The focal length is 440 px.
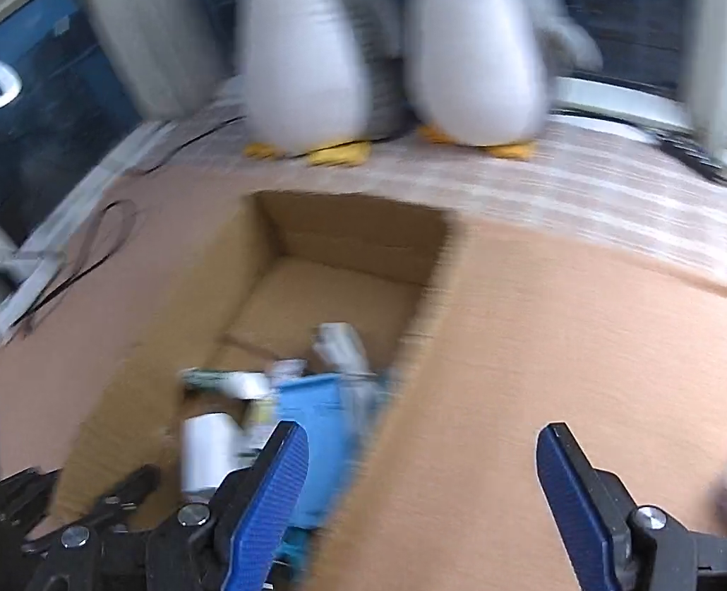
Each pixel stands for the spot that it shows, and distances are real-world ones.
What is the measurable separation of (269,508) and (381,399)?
14.2 centimetres

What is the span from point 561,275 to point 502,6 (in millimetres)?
197

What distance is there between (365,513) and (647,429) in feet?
0.495

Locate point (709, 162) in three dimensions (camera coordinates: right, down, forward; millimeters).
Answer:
(285, -119, 268)

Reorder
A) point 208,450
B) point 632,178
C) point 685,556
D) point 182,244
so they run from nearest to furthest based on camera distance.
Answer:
point 685,556, point 208,450, point 632,178, point 182,244

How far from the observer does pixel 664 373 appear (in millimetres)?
198

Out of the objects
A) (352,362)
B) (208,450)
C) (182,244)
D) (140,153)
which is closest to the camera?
(208,450)

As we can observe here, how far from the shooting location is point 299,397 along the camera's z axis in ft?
0.741

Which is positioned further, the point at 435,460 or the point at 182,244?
the point at 182,244

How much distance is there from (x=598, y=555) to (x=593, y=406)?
162 mm

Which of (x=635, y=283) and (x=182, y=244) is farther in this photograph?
(x=182, y=244)

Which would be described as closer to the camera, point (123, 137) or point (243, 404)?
point (243, 404)

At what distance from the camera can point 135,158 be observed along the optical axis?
1.957 ft

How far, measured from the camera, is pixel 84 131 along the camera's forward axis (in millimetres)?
553

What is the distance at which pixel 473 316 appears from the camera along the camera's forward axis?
0.258m

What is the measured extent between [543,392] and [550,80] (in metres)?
0.240

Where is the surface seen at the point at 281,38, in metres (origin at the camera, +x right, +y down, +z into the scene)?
(-0.080, -0.228, 0.335)

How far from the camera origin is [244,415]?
0.848 ft

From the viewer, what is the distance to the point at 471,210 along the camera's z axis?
12.50 inches

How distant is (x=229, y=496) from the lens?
3.30 inches

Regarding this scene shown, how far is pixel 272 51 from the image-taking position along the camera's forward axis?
0.347m

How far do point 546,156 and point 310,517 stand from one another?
1.065 feet

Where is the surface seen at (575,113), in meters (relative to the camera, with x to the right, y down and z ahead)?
(0.198, -0.180, 0.358)
